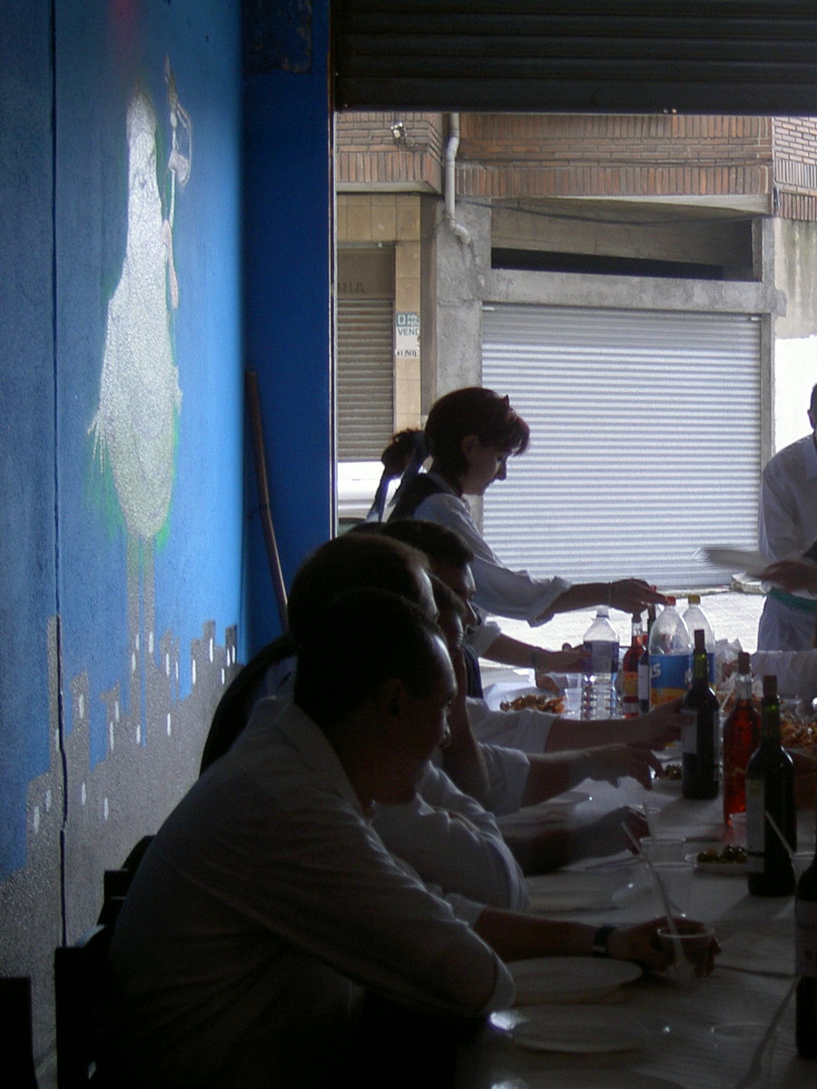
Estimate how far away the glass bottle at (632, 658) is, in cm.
596.3
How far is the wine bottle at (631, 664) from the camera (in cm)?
596.3
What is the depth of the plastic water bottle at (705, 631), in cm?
611.3
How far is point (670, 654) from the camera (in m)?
5.832
